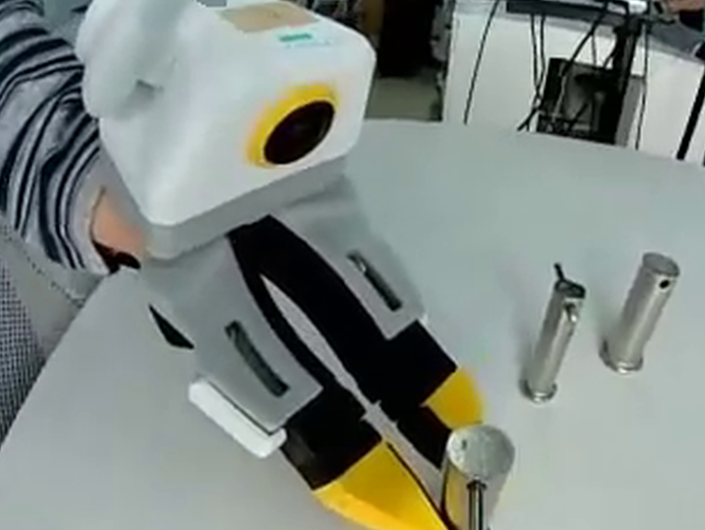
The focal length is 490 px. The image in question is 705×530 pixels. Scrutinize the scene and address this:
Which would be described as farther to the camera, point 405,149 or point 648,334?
point 405,149

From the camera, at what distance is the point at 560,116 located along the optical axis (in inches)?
91.54

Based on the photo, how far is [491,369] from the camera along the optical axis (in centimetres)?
23.3

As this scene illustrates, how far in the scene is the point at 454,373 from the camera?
0.16 meters

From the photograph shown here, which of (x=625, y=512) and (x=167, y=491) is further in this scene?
(x=167, y=491)

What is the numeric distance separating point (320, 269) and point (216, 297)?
48mm

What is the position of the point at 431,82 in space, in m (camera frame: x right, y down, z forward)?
(0.542, -1.410, 3.534)

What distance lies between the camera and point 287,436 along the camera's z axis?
122 mm

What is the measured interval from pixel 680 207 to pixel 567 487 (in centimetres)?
34.2

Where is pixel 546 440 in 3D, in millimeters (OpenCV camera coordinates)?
(86, 78, 195)

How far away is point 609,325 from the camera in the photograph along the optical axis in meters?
0.26

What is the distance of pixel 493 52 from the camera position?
1.79 metres

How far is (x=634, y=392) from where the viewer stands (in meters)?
0.21

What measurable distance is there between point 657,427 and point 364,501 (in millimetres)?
163

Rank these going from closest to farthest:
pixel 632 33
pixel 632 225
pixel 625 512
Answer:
pixel 625 512
pixel 632 225
pixel 632 33

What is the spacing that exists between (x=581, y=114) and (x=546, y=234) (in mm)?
2354

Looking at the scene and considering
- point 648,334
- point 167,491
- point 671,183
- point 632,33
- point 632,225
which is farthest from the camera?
point 632,33

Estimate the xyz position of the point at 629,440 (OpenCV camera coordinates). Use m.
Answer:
(0.128, 0.080, 0.190)

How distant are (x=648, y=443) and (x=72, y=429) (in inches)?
11.27

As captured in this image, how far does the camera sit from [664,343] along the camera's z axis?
242 millimetres

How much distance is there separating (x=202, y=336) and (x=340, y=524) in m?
0.10

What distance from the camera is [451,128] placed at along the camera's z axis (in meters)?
0.52

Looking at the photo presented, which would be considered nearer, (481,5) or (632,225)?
(632,225)
